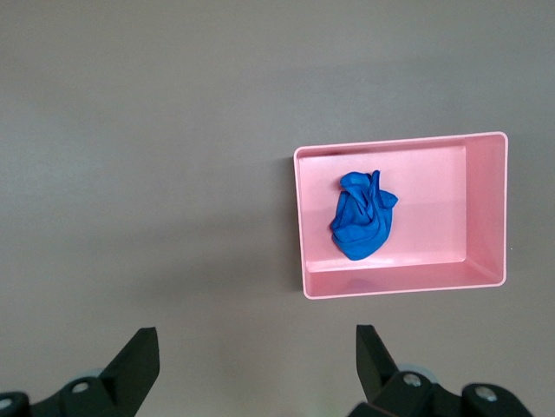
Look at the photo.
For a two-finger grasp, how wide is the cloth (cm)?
9.8 centimeters
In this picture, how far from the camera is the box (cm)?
62.0 centimeters
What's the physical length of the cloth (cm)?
16.1 centimeters
